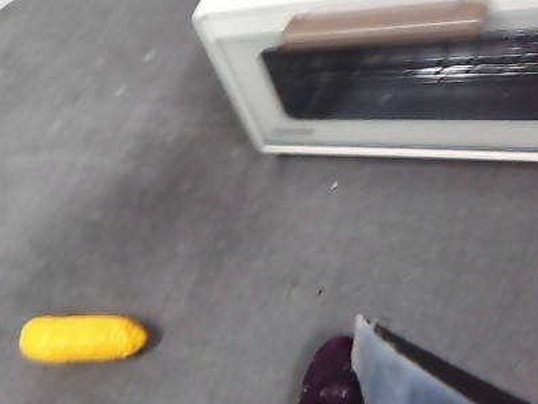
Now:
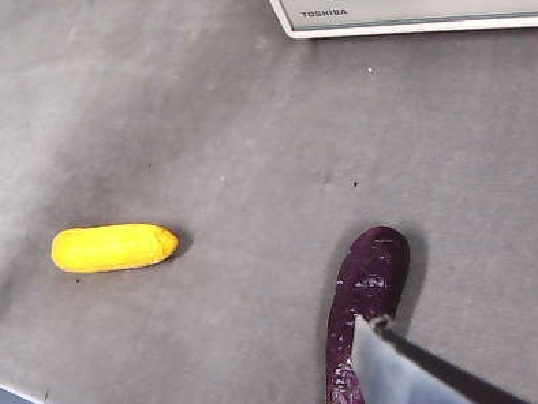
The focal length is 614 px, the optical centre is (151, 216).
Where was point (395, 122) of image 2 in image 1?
[357, 235]
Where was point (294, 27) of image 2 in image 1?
[265, 142]
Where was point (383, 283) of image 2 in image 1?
[345, 394]
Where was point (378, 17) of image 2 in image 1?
[343, 138]
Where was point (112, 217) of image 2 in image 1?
[83, 308]
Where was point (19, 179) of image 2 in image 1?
out of view
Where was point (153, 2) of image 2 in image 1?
[135, 104]
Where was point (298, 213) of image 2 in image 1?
[266, 316]
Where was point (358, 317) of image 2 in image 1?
out of view
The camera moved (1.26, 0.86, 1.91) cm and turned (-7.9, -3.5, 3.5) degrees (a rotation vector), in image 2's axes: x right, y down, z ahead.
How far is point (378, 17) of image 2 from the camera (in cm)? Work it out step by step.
Same point in image 1: (343, 138)
Lens distortion: small
Without the rotation = (343, 138) rotated by (7.9, 3.5, -3.5) degrees = (383, 34)
Shift in y = 34 − 17 = 17 px
Pixels from centre = 34 − 216 = -182 px
Depth = (focal length × move down − pixels from centre × move ahead) / shift = (614 × 0.86 − (-182) × 1.91) / 17 = (528.04 − (-347.62)) / 17 = 875.66 / 17 = 51.5 cm
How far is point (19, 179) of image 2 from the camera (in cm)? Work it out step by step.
Same point in image 1: out of view, so can't triangulate
Estimated depth ≈ 72.7 cm
